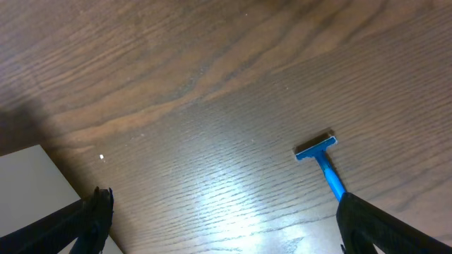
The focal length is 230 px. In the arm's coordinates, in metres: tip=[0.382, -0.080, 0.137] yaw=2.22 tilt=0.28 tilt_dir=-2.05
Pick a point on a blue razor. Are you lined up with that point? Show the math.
Blue razor: pixel (313, 149)
Going straight down, the gripper lands at: (241, 134)
Offset right in the image ≈ 0.072 m
Offset up in the image ≈ -0.012 m
Image right, in the arm's axes = (cos(yaw), sin(yaw)) = (cos(2.22), sin(2.22)) = (-0.605, 0.797)
Image up, in the arm's axes = (-sin(yaw), cos(yaw)) = (-0.797, -0.605)
Move = offset right × image right + offset up × image up = 0.072 × (-0.605, 0.797) + (-0.012) × (-0.797, -0.605) = (-0.034, 0.065) m
New position = tip + move = (0.382, -0.080) + (-0.034, 0.065) = (0.348, -0.015) m
Length of the move = √((-0.034)² + 0.065²) = 0.073 m
Lined up (within 0.02 m)? 0.073 ≥ 0.02, so no
